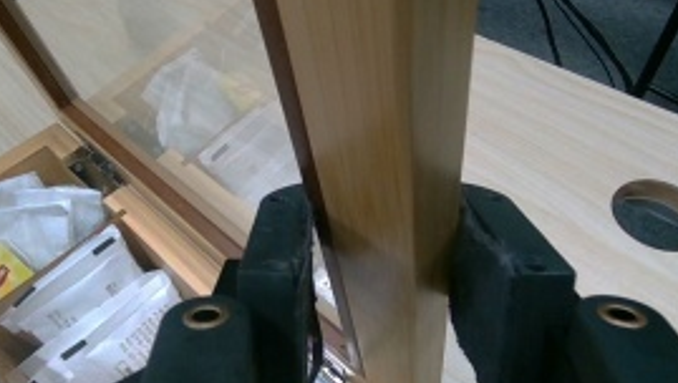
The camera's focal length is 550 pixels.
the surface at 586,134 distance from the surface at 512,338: 30.7 centimetres
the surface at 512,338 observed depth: 7.5 centimetres
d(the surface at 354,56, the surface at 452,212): 3.3 centimetres
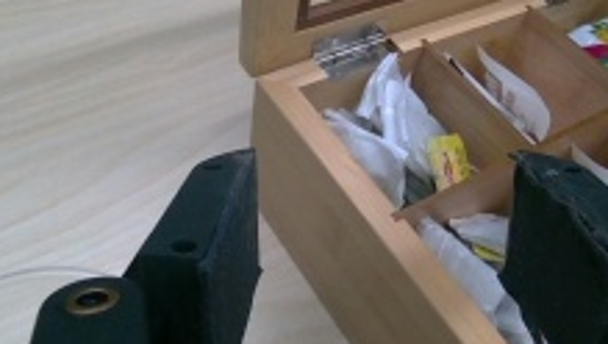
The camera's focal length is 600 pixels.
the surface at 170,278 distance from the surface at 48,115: 26.5 centimetres
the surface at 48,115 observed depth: 31.2 centimetres
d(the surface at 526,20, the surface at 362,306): 16.7 centimetres
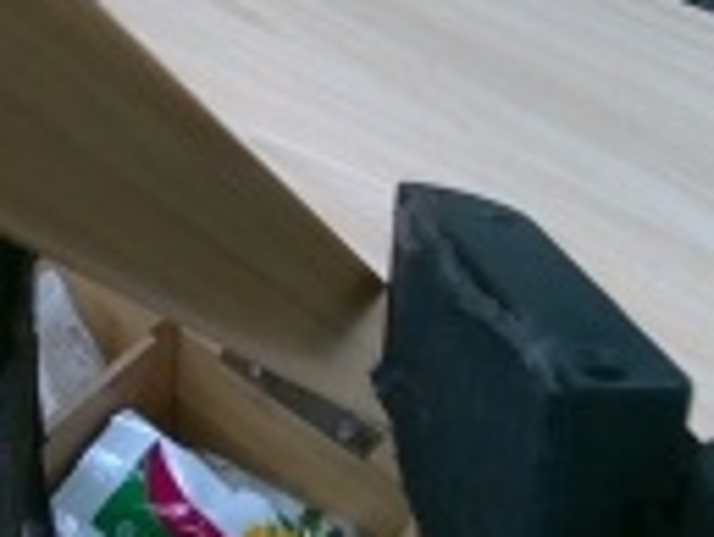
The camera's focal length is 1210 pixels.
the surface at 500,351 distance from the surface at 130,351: 18.9 centimetres
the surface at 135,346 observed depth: 26.1 centimetres
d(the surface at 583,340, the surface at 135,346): 19.2 centimetres
